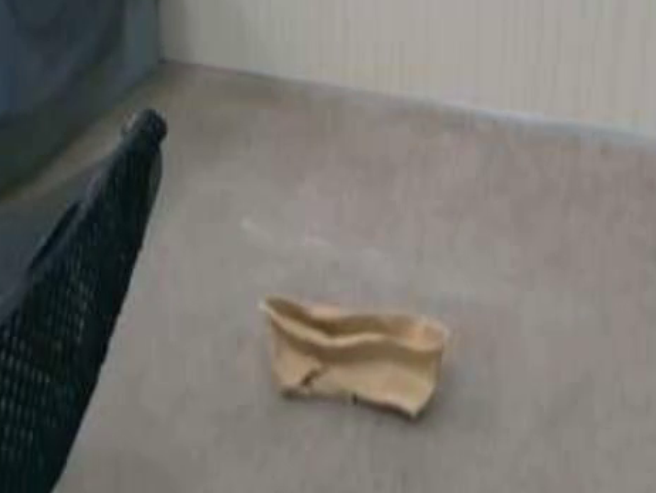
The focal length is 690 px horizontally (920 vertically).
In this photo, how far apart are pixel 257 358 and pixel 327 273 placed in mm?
150

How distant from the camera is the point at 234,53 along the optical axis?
1.403 m

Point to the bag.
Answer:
(352, 351)

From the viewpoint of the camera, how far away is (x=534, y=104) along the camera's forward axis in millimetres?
1218

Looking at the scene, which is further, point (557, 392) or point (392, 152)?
point (392, 152)

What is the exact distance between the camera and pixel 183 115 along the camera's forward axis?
4.244 ft

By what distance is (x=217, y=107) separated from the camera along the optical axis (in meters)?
1.318

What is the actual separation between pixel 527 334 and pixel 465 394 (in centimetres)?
11.7

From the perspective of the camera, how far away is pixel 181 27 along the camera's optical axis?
4.675 feet

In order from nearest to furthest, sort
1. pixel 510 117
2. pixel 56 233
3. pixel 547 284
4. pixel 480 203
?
1. pixel 56 233
2. pixel 547 284
3. pixel 480 203
4. pixel 510 117

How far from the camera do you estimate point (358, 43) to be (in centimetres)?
129.8

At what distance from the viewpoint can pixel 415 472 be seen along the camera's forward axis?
690 mm

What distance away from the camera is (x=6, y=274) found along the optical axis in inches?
3.67

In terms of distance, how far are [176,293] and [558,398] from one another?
0.481 m

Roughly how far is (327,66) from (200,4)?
0.273 metres

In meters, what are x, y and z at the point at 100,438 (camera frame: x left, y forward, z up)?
(0.230, 0.754, -0.145)

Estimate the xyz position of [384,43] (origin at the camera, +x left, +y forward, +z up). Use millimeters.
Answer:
(-105, 1280, 285)

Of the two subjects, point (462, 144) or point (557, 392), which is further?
point (462, 144)
